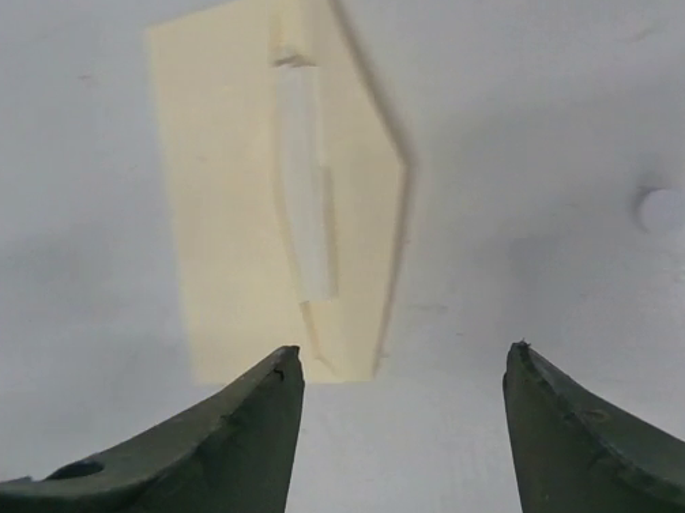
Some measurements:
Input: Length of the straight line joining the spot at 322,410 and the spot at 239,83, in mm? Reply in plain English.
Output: The spot at 322,410 and the spot at 239,83 are 194 mm apart.
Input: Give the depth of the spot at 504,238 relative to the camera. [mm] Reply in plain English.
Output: Relative to the camera, the spot at 504,238 sits at a depth of 284 mm.
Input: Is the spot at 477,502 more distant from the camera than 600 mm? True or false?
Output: false
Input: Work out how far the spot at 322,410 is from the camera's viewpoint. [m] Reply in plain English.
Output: The range from the camera to the spot at 322,410 is 0.340 m.
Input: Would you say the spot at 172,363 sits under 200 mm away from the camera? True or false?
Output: false
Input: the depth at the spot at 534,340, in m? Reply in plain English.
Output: The range from the camera to the spot at 534,340 is 0.280 m.
